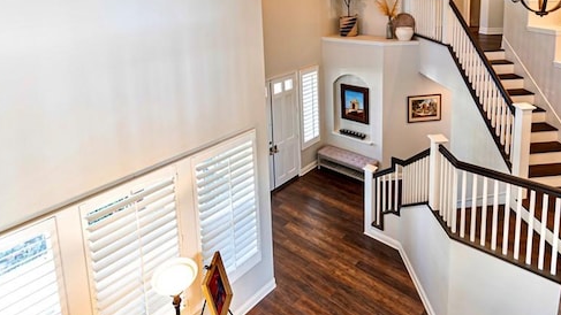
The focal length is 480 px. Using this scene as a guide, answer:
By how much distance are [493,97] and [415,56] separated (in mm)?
3098

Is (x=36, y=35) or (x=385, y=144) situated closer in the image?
(x=36, y=35)

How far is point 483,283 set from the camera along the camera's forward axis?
431 centimetres

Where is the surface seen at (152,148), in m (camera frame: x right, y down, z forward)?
(-1.02, -0.07, 3.85)

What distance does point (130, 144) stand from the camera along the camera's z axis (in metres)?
3.66

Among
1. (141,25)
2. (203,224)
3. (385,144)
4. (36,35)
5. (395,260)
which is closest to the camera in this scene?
(36,35)

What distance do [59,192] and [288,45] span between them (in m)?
6.10

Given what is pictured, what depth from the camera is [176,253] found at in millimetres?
4190

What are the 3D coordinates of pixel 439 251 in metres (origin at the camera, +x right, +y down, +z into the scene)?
(1.66, 0.98, 4.90)

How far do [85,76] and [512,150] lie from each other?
14.6 ft

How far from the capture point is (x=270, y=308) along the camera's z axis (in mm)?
5477

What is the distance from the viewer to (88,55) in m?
3.27

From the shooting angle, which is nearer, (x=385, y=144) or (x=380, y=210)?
(x=380, y=210)

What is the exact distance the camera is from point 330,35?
958 centimetres

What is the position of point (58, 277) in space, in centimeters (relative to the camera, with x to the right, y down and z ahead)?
(-148, 80, 324)

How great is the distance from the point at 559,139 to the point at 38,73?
5.82m

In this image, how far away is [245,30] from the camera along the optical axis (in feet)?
15.5

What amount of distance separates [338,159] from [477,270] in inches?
206

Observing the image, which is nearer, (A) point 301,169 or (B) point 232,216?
(B) point 232,216

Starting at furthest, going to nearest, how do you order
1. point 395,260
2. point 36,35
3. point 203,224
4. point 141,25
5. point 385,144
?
point 385,144 > point 395,260 > point 203,224 > point 141,25 > point 36,35

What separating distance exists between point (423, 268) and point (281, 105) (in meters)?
4.23

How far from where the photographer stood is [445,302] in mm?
4810

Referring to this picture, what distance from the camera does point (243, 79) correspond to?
4741mm
